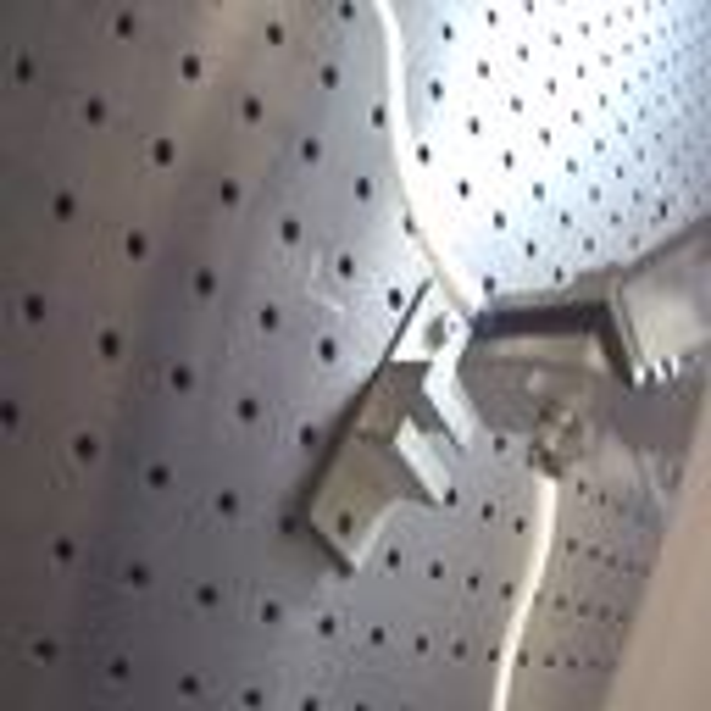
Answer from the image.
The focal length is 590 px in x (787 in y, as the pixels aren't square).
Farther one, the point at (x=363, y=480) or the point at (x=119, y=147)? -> the point at (x=363, y=480)
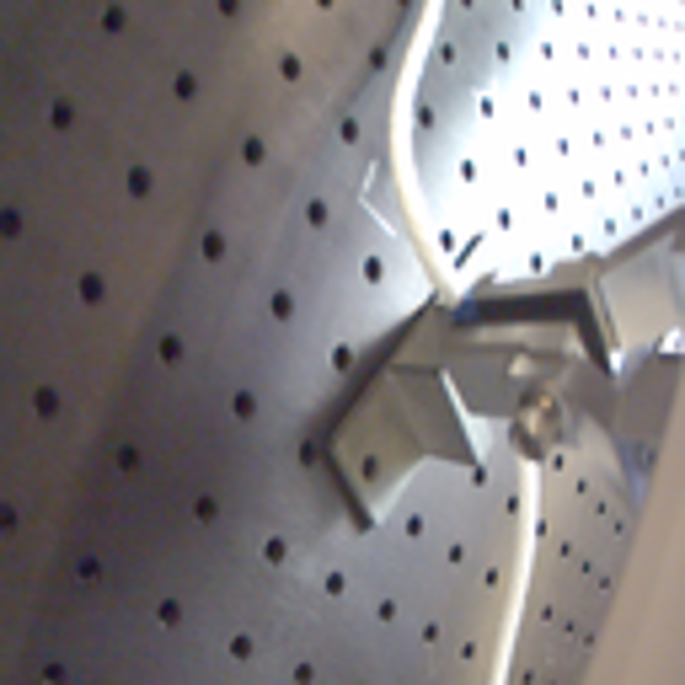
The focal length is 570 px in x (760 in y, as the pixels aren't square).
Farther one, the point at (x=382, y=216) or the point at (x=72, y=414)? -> the point at (x=382, y=216)
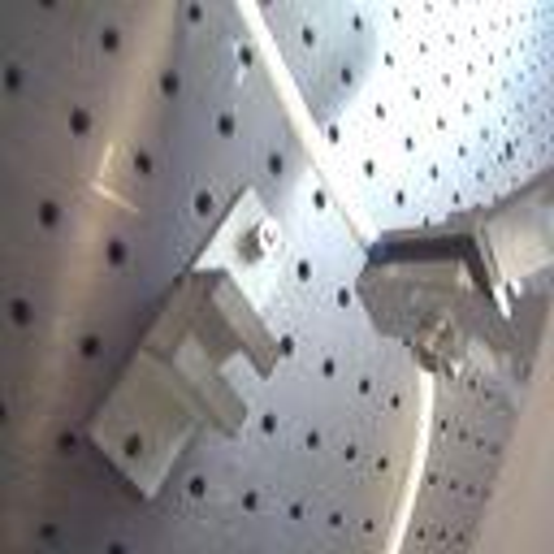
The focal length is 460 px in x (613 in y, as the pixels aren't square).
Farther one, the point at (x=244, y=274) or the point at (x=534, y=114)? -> the point at (x=534, y=114)
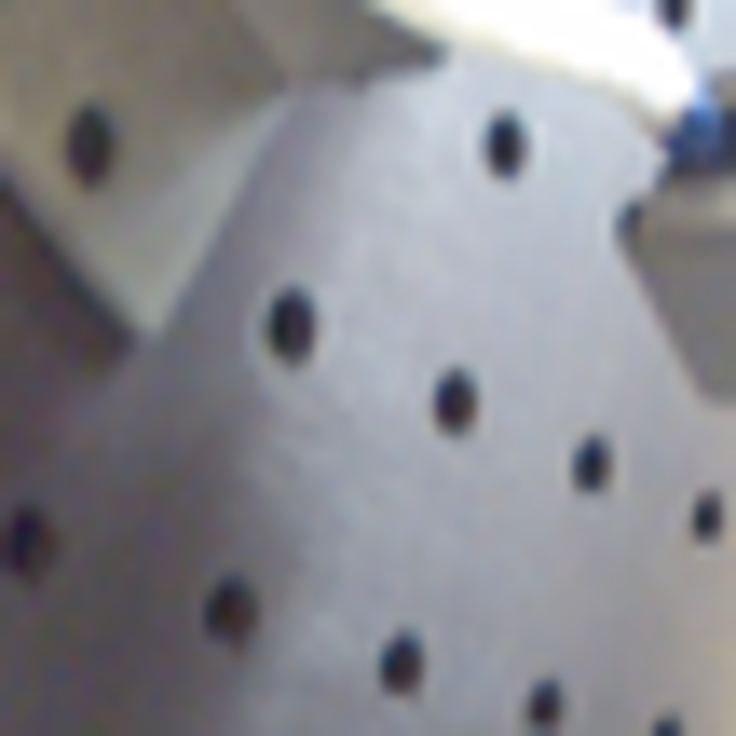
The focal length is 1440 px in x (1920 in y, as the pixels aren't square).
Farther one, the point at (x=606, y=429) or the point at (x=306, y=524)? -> the point at (x=606, y=429)
